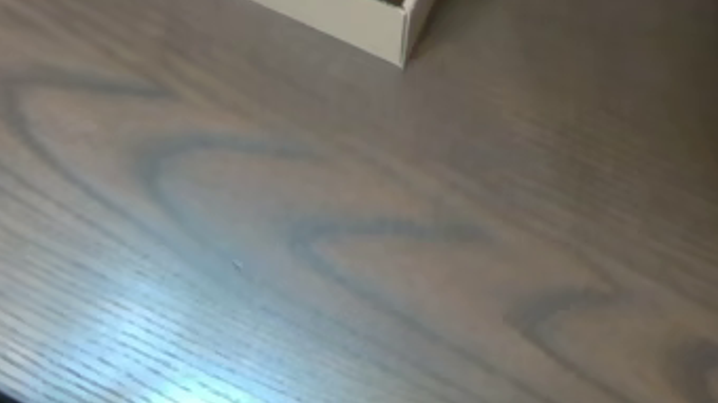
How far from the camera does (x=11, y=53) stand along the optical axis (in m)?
0.402

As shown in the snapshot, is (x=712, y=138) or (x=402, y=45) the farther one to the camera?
(x=712, y=138)

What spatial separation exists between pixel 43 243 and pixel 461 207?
242 mm

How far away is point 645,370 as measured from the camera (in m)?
0.381

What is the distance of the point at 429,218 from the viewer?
1.276 feet

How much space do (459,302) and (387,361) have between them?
2.07 inches

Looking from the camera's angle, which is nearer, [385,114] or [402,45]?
[402,45]

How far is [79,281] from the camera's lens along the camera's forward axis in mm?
395

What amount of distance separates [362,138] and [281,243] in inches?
2.97

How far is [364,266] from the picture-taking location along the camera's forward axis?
1.276ft

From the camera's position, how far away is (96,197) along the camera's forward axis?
39.7 centimetres

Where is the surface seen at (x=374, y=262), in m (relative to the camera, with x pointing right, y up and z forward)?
(0.009, -0.035, 0.389)

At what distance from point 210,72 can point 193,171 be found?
58 millimetres

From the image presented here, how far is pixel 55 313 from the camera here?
1.297ft

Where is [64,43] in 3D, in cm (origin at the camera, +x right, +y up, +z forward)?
(-17.2, 9.2, 40.1)

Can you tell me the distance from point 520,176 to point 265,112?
5.90 inches

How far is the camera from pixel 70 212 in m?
0.397

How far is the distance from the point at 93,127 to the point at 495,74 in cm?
23.3

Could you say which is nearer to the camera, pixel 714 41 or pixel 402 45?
pixel 402 45

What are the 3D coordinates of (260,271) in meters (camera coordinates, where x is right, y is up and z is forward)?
(-0.056, -0.040, 0.391)

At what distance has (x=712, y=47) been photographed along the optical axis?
1.269 feet
